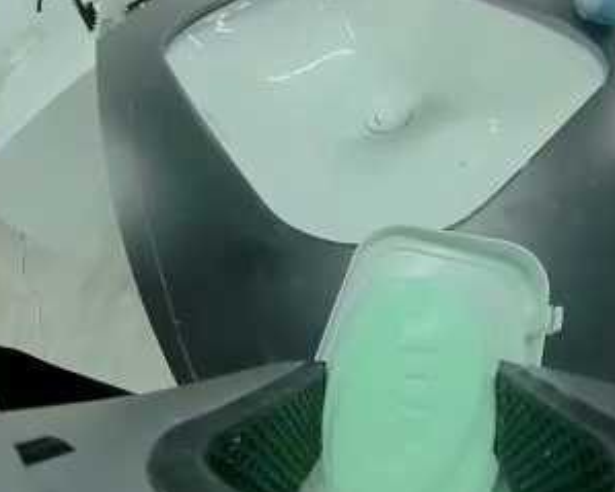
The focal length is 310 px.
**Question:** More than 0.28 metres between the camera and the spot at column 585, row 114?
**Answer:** nope

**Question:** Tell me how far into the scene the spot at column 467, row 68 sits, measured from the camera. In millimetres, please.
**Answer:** I'd say 189 millimetres.

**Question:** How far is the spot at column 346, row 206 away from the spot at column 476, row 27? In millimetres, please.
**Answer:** approx 214 millimetres

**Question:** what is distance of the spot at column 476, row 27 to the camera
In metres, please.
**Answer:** Roughly 0.207 metres.

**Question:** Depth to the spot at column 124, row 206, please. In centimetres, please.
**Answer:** The camera is 20.8 centimetres from the spot at column 124, row 206.

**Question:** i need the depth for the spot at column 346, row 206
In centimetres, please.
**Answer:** Its depth is about 16.2 centimetres.

